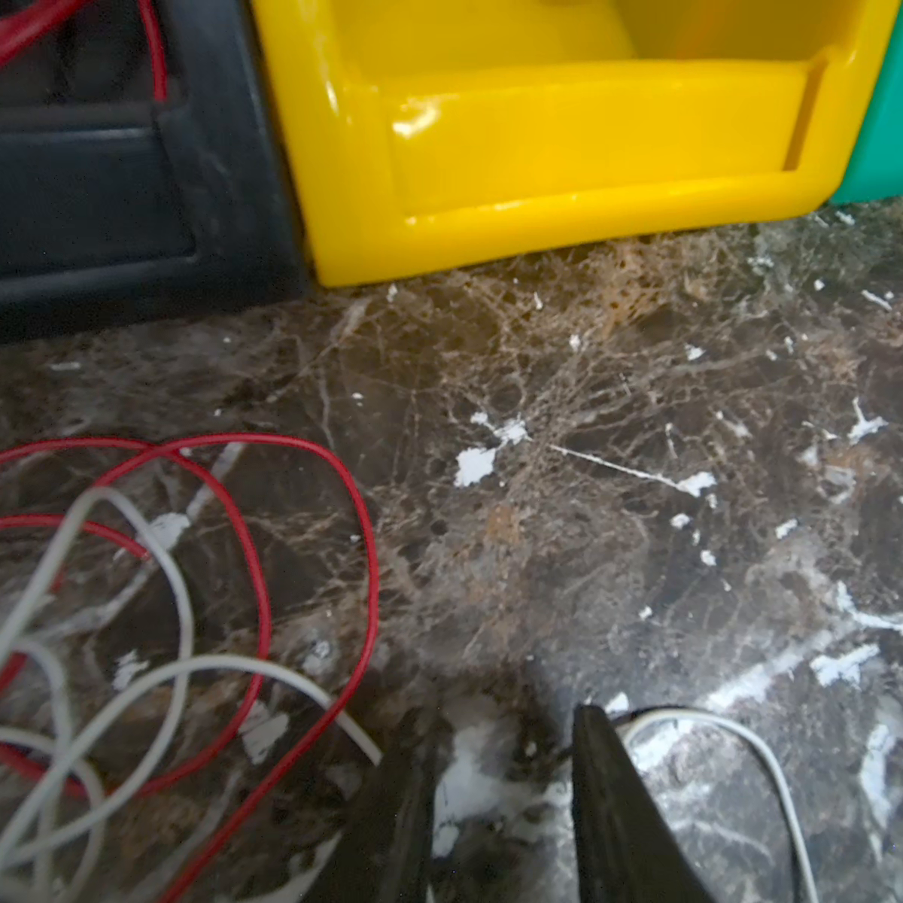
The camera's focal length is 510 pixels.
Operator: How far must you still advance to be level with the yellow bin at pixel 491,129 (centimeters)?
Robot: 3.9
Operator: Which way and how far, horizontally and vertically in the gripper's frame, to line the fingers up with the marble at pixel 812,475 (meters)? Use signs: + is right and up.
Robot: (0.082, 0.022)
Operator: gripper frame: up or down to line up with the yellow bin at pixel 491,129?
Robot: up
